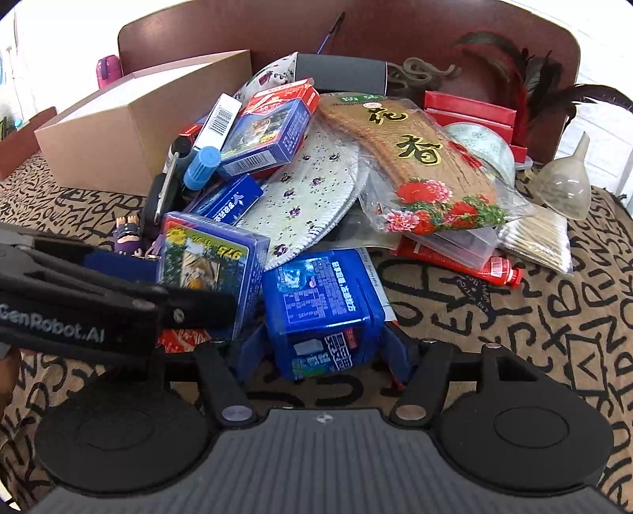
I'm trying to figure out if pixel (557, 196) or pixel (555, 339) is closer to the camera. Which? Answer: Pixel (555, 339)
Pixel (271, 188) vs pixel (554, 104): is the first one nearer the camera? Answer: Yes
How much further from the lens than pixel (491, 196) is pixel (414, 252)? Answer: Around 2.8 in
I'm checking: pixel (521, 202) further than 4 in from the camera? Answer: Yes
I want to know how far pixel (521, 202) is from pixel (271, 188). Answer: Around 6.7 in
